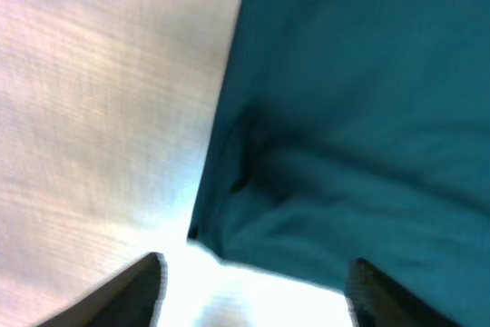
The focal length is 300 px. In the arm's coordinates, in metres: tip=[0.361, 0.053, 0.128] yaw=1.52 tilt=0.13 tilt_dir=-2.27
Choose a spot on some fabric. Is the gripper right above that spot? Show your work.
Fabric: pixel (377, 159)
Spot straight below the gripper: (276, 143)
Gap right in the picture ≈ 0.074 m
Gap up in the picture ≈ -0.008 m
Picture right, in the arm's axes = (cos(yaw), sin(yaw)) = (cos(1.52), sin(1.52)) = (0.051, 0.999)
Picture up, in the arm's axes = (-sin(yaw), cos(yaw)) = (-0.999, 0.051)
Move = gap right * picture right + gap up * picture up = 0.074 * (0.051, 0.999) + (-0.008) * (-0.999, 0.051) = (0.012, 0.074) m
Goal = tip + move = (0.361, 0.053) + (0.012, 0.074) = (0.373, 0.127) m
Length of the move = sqrt(0.012^2 + 0.074^2) = 0.075 m
Lined up (within 0.02 m)? 0.075 >= 0.02, so no
